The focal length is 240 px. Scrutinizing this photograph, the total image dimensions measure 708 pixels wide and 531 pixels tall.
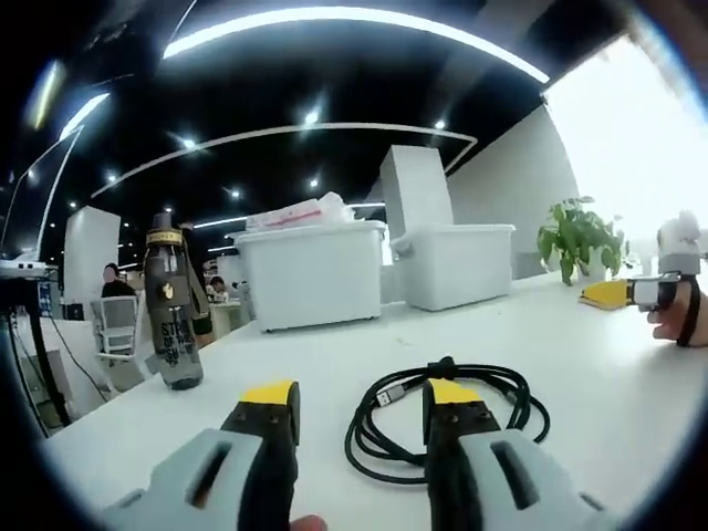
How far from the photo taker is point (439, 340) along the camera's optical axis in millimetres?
379

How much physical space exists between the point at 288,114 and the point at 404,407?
10.057 ft

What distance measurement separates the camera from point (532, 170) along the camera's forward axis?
2140mm

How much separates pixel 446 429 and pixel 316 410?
0.565ft

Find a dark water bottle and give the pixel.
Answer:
[174, 310]

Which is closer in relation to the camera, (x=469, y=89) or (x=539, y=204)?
(x=469, y=89)

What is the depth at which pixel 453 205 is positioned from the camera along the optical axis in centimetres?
417.2

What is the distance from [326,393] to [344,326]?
0.372m

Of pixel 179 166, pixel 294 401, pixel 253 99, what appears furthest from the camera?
pixel 179 166

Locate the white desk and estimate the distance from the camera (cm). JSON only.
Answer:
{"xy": [332, 354], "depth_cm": 37.7}

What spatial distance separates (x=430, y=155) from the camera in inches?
117.06

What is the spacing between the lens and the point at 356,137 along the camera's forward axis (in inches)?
119.35

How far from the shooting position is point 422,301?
2.303 ft

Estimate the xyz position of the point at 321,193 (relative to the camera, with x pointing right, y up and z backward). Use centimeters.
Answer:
(-85.4, 159.8, -465.6)

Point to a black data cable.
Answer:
(445, 367)

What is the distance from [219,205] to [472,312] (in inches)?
198.26

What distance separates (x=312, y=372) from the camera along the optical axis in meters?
0.304

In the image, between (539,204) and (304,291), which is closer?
(304,291)

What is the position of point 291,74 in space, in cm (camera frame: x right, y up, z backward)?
(-72.1, 198.6, -167.8)

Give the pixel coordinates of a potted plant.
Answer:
(581, 238)

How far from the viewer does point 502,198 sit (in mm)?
2812
